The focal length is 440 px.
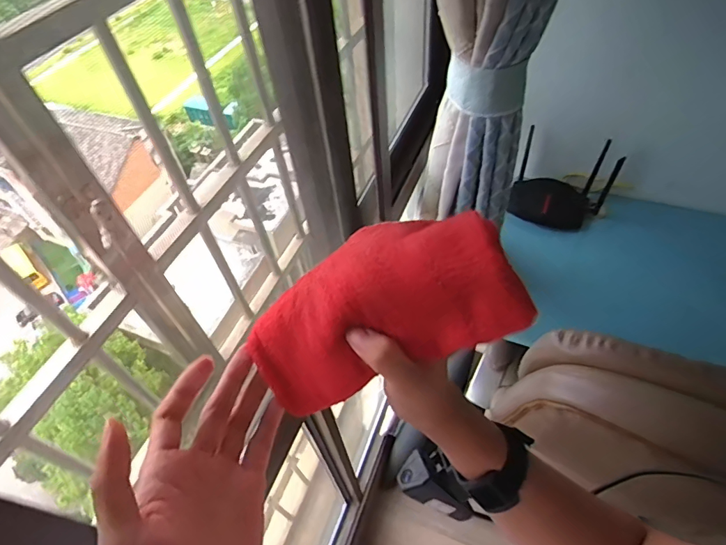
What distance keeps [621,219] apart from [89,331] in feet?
3.674

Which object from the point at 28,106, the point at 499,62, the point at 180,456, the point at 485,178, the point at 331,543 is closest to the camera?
the point at 180,456

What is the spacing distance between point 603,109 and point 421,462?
868mm

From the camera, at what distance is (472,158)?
762 mm

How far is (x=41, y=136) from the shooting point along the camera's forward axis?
420 millimetres

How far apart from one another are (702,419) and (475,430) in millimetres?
348

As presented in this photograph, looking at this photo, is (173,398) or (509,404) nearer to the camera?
(173,398)

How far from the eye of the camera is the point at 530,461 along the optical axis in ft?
1.142

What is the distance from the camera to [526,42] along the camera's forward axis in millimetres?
615

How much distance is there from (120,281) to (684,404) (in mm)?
688

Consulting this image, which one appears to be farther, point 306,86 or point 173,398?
point 306,86

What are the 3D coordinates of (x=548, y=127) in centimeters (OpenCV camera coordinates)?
(46.5, -36.2, 110.6)

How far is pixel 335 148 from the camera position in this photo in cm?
55.2

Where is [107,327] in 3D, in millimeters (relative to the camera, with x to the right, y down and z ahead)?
(-320, 69, 553)

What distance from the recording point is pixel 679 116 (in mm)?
757

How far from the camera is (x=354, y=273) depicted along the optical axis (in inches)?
10.34

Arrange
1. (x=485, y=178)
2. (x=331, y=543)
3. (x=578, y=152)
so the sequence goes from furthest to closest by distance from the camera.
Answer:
(x=331, y=543) > (x=578, y=152) > (x=485, y=178)

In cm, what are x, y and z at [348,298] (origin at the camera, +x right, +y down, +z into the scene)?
(-0.8, 1.6, 26.2)

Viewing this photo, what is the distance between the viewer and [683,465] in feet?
1.582

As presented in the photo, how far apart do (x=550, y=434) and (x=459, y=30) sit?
0.582 m

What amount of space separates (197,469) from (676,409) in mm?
520

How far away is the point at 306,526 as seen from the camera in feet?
4.430

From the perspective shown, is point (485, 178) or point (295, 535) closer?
point (485, 178)
